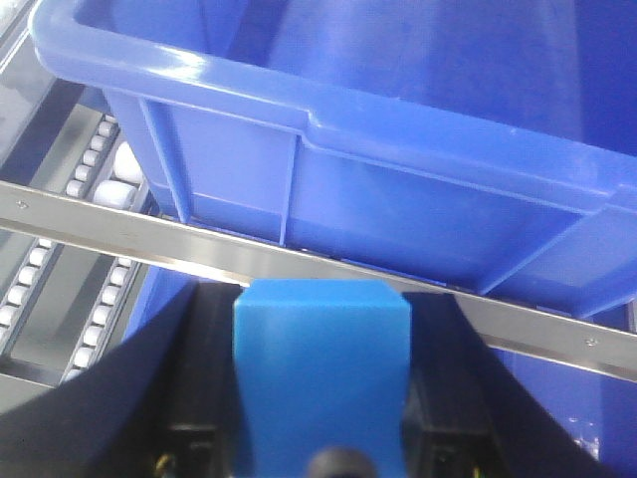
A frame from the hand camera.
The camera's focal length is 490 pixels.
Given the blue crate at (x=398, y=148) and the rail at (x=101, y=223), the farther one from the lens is the rail.
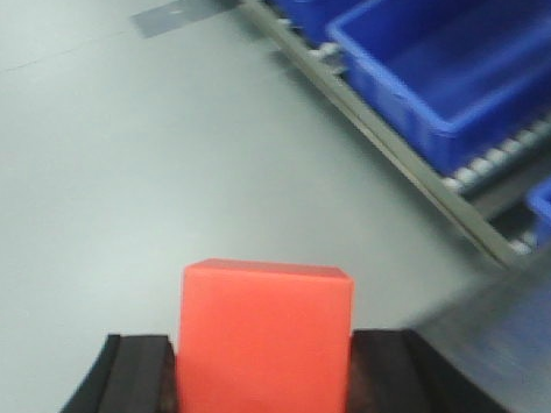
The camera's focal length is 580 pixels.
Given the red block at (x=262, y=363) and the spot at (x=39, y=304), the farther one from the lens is the spot at (x=39, y=304).
